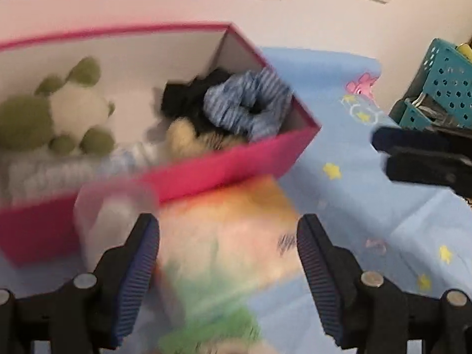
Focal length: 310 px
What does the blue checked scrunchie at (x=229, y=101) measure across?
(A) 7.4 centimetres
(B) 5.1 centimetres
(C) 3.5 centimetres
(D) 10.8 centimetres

A

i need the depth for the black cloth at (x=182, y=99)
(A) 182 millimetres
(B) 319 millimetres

B

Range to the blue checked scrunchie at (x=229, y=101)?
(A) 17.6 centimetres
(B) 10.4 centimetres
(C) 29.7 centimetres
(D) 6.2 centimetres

C

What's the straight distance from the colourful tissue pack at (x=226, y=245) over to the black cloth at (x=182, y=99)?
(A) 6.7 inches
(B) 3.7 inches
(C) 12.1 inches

A

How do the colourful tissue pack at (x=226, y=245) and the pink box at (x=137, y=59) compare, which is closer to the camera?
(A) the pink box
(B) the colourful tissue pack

B

